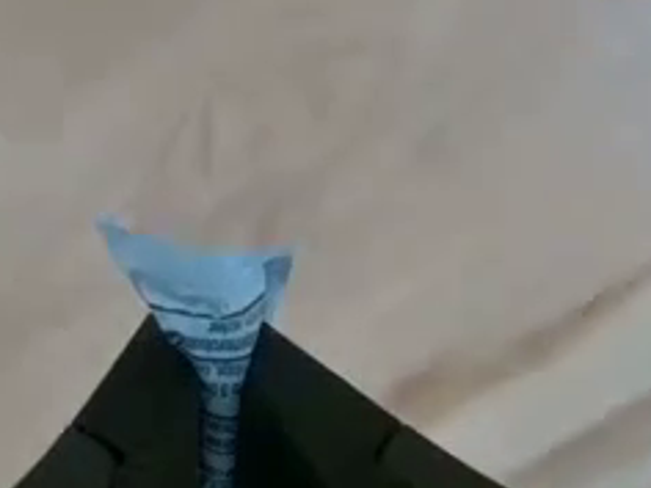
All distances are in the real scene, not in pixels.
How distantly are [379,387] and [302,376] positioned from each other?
18.3cm

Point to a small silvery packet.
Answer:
(197, 296)

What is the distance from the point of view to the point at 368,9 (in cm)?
20.6

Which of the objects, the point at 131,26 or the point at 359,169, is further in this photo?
the point at 359,169

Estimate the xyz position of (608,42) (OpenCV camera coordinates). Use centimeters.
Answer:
(6.5, -4.8, 22.9)

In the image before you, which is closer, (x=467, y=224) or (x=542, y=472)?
(x=467, y=224)

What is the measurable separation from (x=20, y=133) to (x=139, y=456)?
14.9cm

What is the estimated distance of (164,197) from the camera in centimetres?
21.6

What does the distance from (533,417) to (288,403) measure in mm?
224

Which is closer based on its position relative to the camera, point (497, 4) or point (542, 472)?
point (497, 4)

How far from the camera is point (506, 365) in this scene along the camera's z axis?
0.28 meters

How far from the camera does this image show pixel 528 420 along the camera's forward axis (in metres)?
0.29

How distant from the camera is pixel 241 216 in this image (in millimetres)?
225

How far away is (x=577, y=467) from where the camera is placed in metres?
0.31

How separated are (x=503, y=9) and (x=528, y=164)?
4.3 cm

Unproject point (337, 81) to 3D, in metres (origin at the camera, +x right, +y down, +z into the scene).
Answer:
(0.002, -0.038, 0.213)

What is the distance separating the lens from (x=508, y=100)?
0.753ft

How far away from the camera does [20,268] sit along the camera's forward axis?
215 mm
